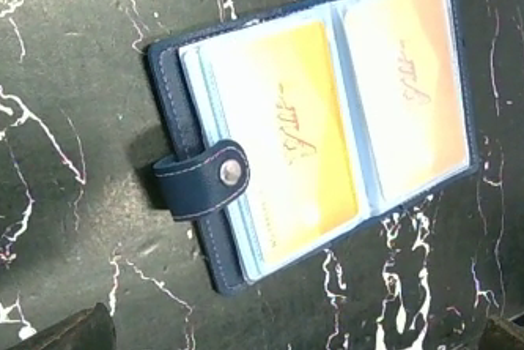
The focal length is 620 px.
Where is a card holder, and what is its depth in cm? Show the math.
Location: (320, 112)
Endpoints: (288, 9), (350, 230)
Size in the image = √((350 - 288)² + (230 - 9)²) = 230 px
True size ≈ 9.7 cm
Depth = focal length × true size / size in the image = 620 × 9.7 / 230 = 26.1 cm
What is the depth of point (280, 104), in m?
0.241
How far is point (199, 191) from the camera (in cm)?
21.4
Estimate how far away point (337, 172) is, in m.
0.264
